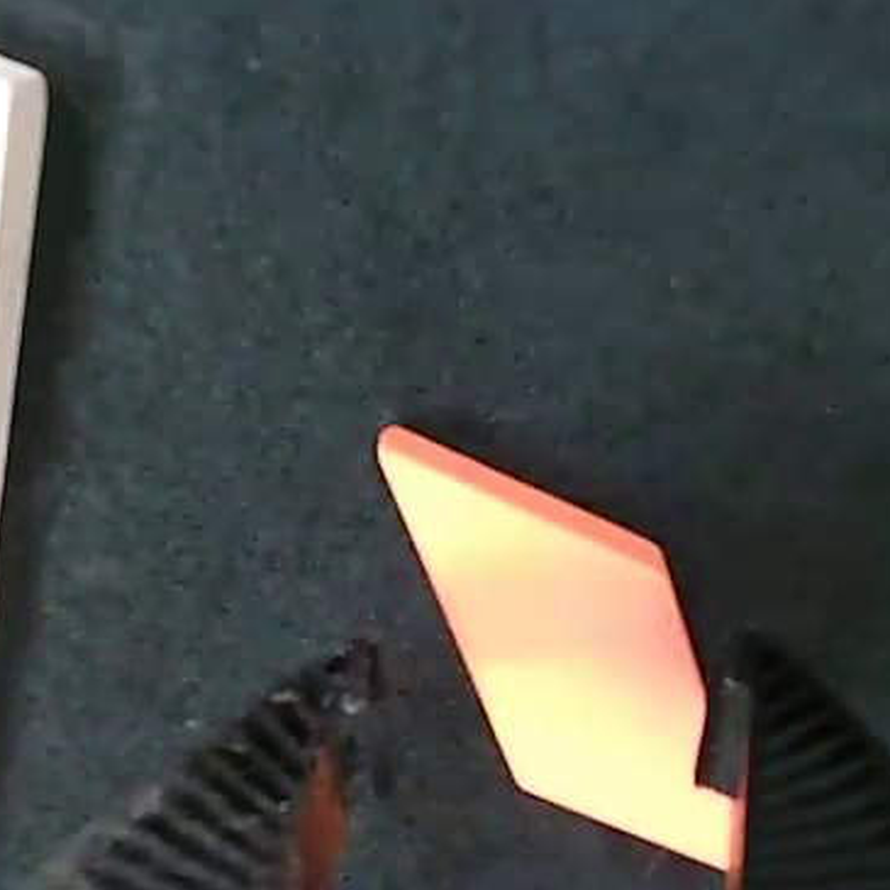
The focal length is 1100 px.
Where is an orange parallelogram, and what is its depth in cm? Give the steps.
Location: (554, 596)
Edges: (474, 682), (674, 597)
Size in the image = √((674 - 474)² + (682 - 597)²) = 217 px
Physical size ≈ 2.7 cm
Depth = focal length · physical size / size in the image = 1100 · 2.7 / 217 = 13.7 cm
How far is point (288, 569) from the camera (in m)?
0.136
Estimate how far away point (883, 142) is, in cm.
11.2
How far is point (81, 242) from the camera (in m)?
0.118
